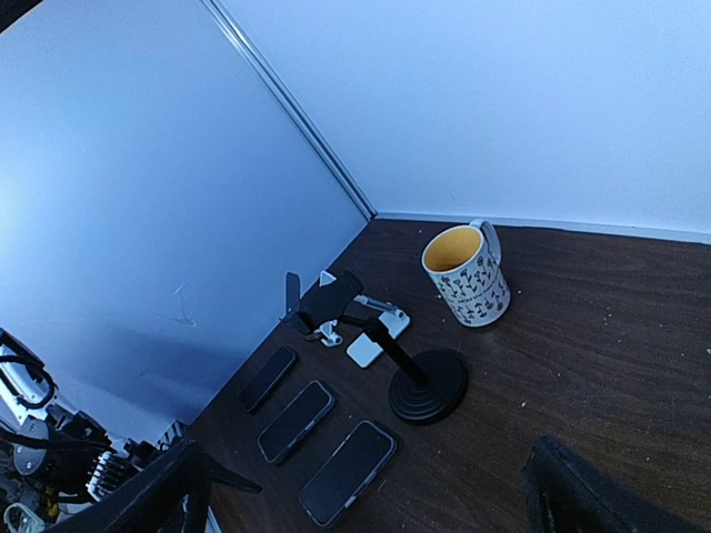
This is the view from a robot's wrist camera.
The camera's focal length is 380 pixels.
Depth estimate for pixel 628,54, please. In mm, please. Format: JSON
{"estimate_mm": 305}
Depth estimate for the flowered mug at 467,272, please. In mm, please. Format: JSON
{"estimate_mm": 444}
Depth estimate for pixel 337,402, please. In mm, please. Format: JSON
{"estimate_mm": 558}
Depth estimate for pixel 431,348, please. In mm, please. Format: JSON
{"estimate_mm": 535}
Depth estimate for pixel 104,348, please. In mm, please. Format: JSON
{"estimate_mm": 672}
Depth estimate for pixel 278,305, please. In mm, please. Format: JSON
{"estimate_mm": 900}
